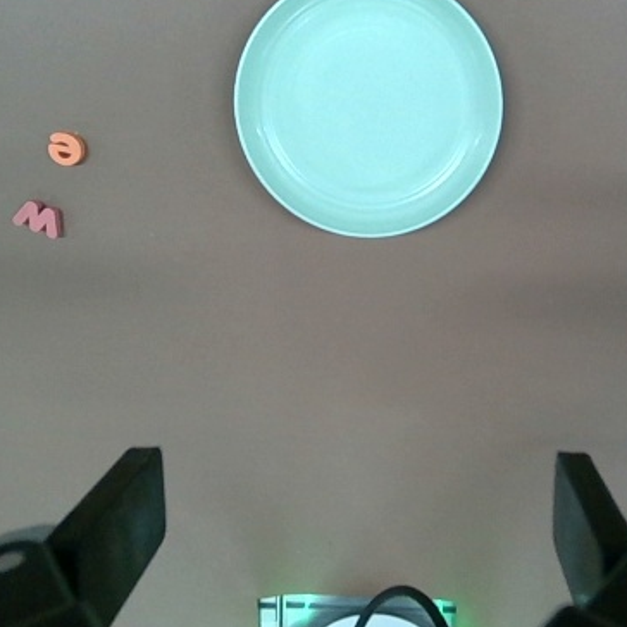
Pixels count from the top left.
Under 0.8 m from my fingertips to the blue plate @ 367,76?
Yes.
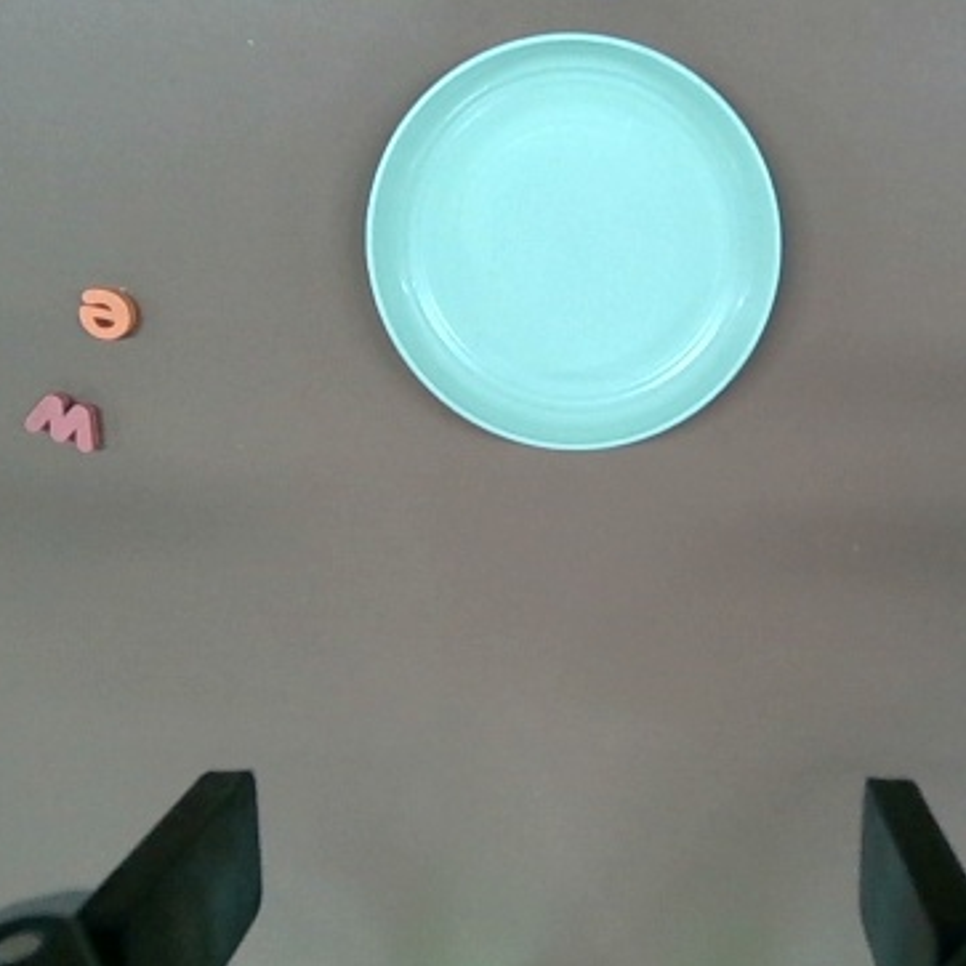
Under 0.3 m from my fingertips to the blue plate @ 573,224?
No.
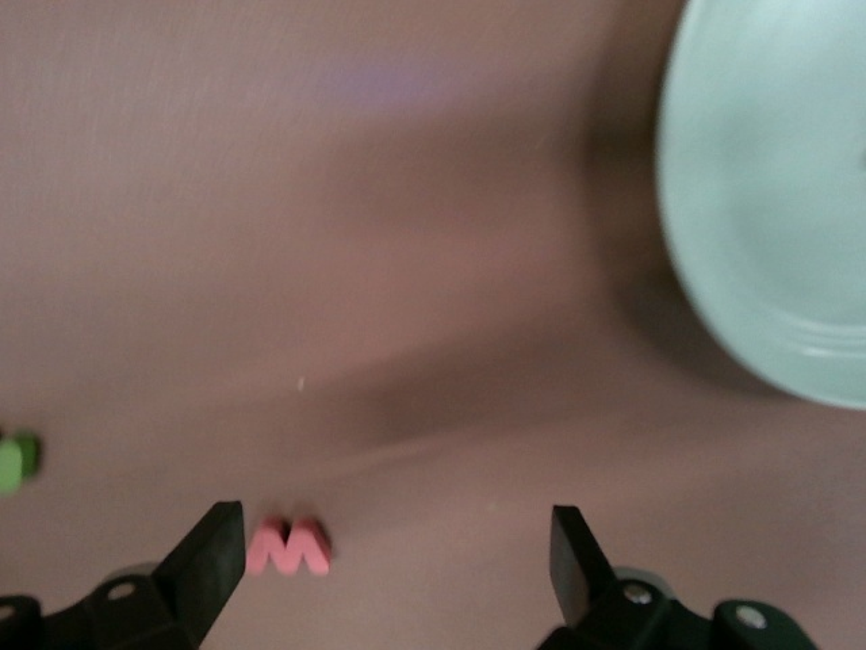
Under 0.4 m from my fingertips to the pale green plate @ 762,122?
Yes.
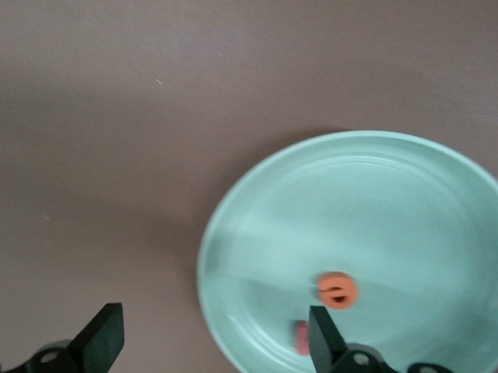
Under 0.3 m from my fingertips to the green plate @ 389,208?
Yes.
